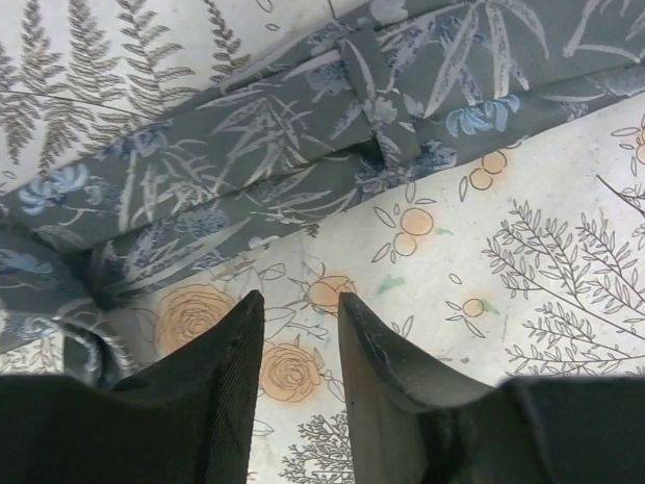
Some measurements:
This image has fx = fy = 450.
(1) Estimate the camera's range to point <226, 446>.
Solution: Depth: 8.7 centimetres.
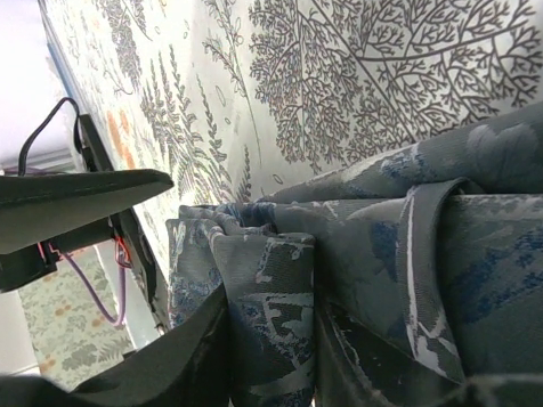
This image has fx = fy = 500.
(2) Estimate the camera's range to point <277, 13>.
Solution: Depth: 12.9 centimetres.
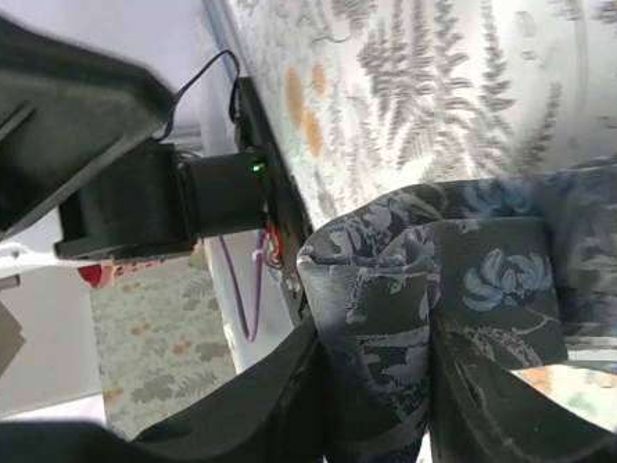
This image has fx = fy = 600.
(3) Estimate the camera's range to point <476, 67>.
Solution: Depth: 19.9 centimetres.
